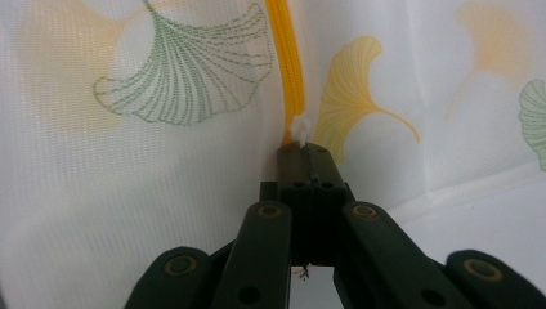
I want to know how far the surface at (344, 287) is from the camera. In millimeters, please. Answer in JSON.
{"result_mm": 72}
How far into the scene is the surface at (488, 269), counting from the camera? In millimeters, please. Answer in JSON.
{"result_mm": 54}
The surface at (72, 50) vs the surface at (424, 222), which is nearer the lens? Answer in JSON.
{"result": "surface at (72, 50)"}
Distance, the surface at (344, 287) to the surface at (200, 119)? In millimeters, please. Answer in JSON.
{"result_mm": 80}
